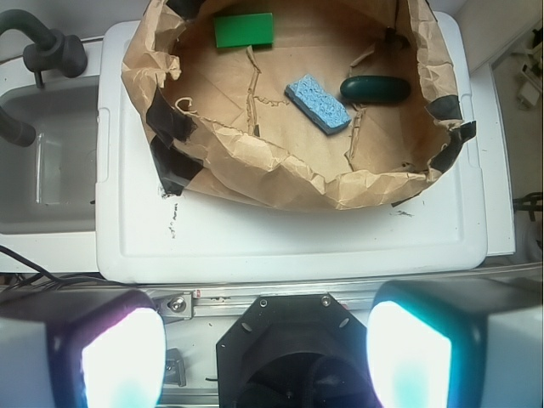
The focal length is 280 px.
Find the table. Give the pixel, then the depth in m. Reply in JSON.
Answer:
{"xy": [289, 243], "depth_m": 0.302}

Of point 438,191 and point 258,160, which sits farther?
point 438,191

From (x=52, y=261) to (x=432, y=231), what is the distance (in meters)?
0.431

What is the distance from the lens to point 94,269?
30.9 centimetres

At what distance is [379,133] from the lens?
299mm

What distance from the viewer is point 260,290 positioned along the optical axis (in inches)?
11.73

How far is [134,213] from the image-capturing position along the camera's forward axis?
1.016 feet

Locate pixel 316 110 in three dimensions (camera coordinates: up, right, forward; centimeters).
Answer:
(10.3, 6.2, 29.5)

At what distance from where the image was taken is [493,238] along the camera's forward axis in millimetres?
295

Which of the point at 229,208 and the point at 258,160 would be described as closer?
the point at 258,160

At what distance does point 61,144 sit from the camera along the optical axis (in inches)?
12.74

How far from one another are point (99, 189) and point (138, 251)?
83 mm

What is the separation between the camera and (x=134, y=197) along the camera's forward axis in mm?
311

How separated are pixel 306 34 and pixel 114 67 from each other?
229mm

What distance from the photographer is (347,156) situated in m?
0.299

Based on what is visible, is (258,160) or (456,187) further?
(456,187)

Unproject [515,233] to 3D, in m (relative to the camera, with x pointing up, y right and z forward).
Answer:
(-0.029, 0.296, 0.297)

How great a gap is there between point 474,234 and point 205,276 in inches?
11.84
